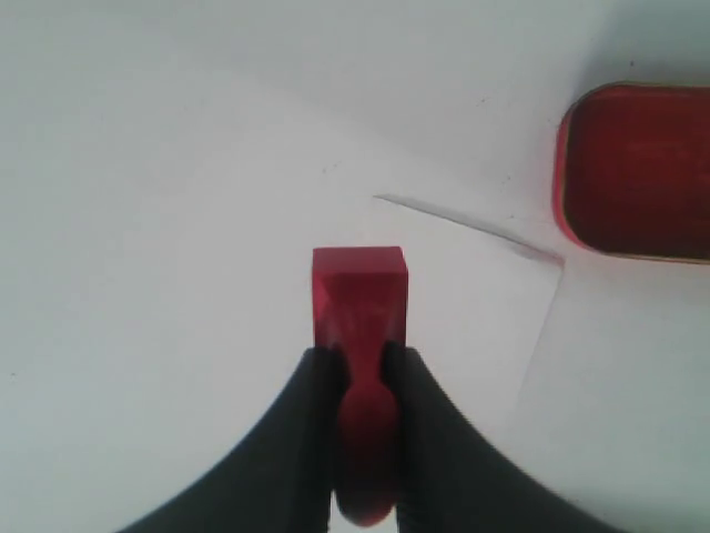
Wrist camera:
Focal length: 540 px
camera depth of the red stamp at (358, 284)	11.4 centimeters
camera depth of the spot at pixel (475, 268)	28.8 centimeters
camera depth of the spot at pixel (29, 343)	32.9 centimeters
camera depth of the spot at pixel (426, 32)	29.3 centimeters
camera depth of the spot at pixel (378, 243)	29.5 centimeters
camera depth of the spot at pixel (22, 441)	32.8 centimeters
